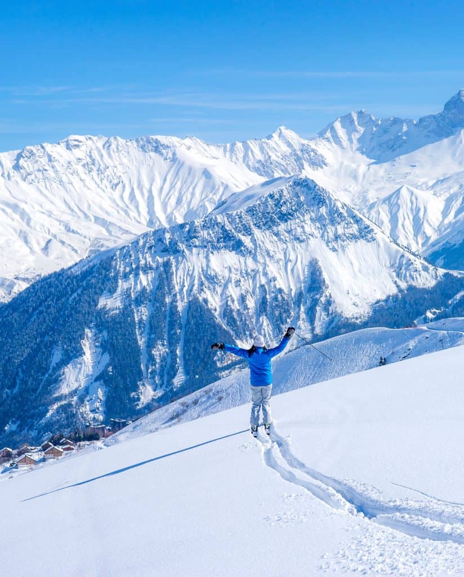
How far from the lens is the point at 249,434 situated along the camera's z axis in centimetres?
1834

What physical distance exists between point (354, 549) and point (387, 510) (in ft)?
5.70

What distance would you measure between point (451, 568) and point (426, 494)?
2.46 metres

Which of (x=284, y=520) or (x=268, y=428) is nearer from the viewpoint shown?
(x=284, y=520)

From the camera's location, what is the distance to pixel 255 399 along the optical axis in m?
18.8

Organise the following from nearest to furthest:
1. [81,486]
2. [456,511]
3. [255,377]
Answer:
[456,511], [81,486], [255,377]

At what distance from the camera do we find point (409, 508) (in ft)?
33.4

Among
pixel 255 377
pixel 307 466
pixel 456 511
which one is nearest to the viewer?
pixel 456 511

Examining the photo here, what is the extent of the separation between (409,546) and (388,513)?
50.1 inches

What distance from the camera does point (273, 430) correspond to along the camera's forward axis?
18.0m

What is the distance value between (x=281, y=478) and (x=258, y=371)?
628 centimetres

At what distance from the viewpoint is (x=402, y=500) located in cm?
1053

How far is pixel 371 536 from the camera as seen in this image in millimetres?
9359

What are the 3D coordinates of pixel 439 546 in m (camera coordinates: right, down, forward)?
(2.97, 3.69, 8.85)

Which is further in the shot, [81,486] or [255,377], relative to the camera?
[255,377]

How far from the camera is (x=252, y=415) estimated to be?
18.2m

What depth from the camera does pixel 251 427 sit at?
18.5 metres

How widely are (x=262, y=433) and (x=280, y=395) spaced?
366 inches

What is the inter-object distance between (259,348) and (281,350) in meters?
1.78

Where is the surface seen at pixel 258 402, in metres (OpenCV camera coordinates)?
(0.79, 3.42, 18.64)

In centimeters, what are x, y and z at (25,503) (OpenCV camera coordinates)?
(-539, 560, 1614)

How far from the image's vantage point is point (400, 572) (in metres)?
8.16

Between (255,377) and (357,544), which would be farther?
(255,377)
